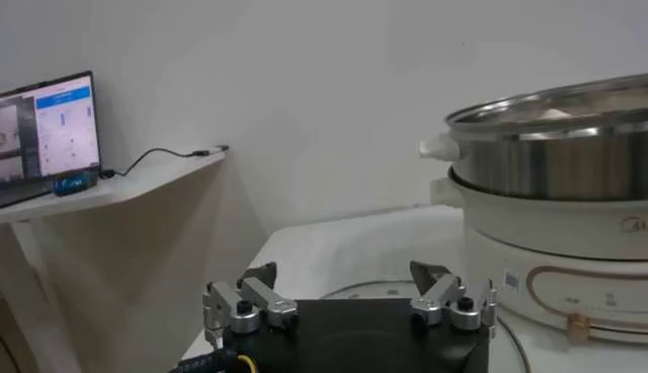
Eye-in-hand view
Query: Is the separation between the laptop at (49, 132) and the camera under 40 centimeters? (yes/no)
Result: No.
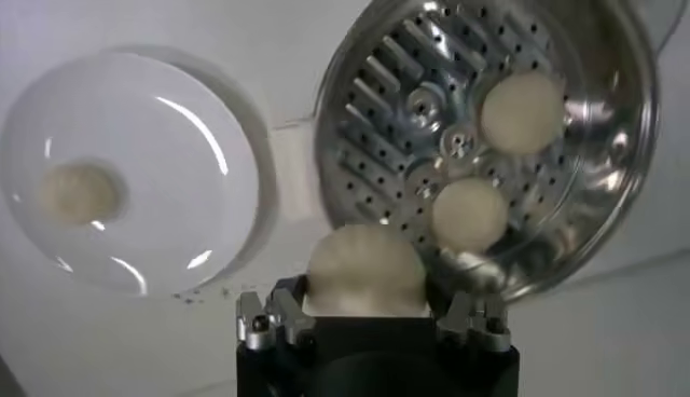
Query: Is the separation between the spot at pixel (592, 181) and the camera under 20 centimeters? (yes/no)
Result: No.
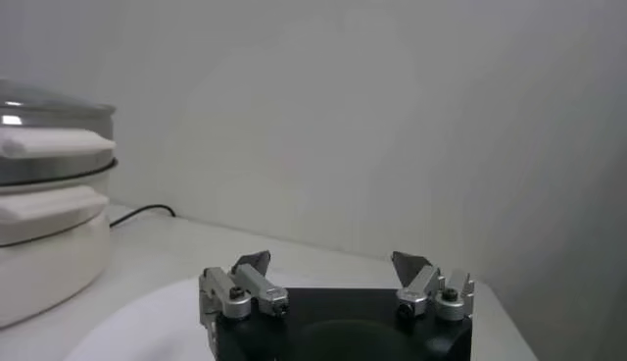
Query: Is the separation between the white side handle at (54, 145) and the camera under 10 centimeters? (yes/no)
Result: No.
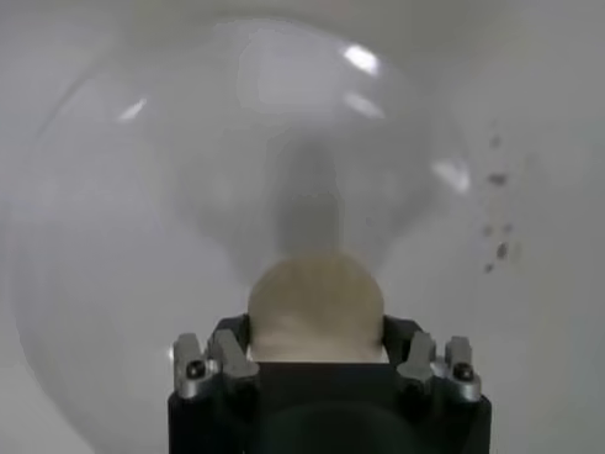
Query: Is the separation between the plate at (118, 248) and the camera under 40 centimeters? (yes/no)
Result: Yes.
